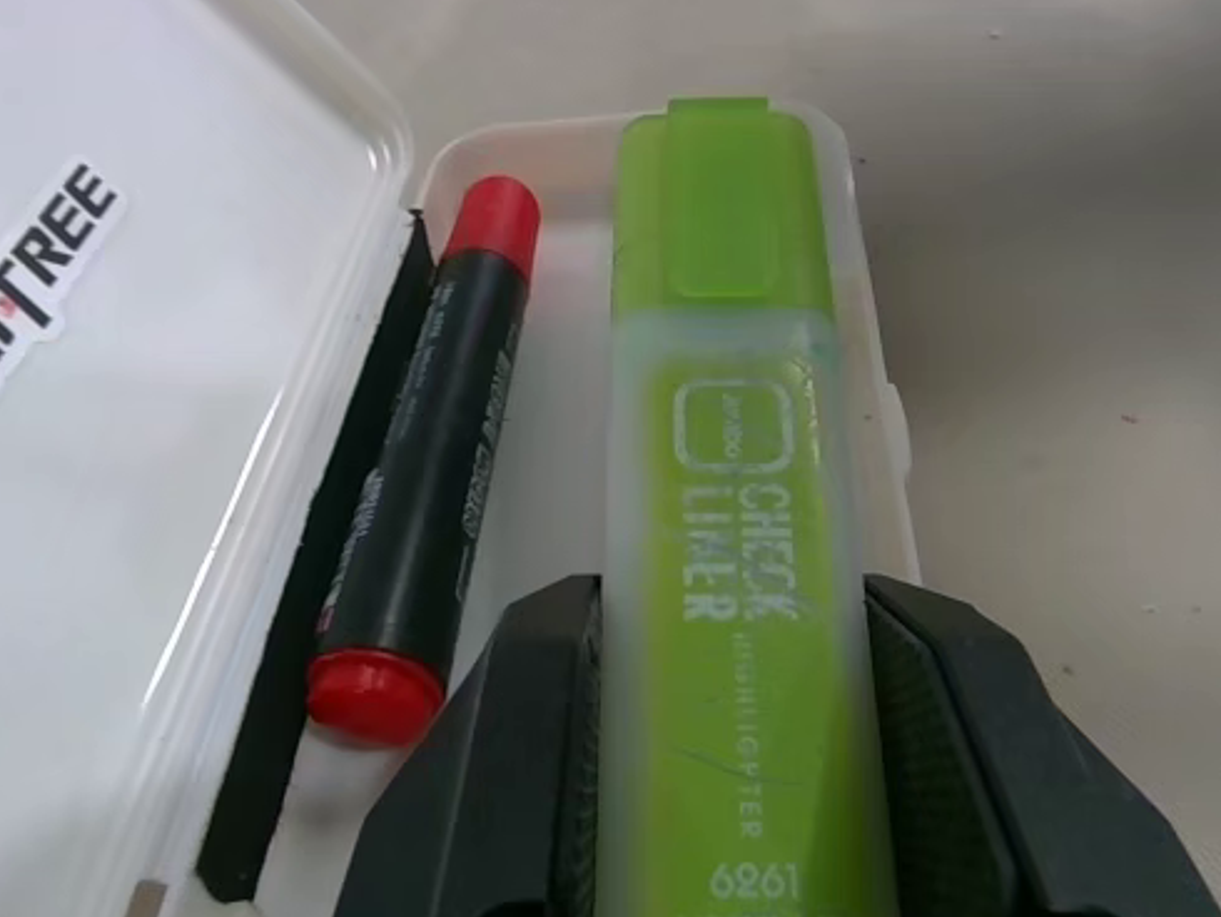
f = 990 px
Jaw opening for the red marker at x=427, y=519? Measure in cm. 1.6cm.
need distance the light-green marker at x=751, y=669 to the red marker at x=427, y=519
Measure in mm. 74mm.
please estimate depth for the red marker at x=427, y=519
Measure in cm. 14.2cm.
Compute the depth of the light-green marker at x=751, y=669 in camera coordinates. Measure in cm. 8.2cm.
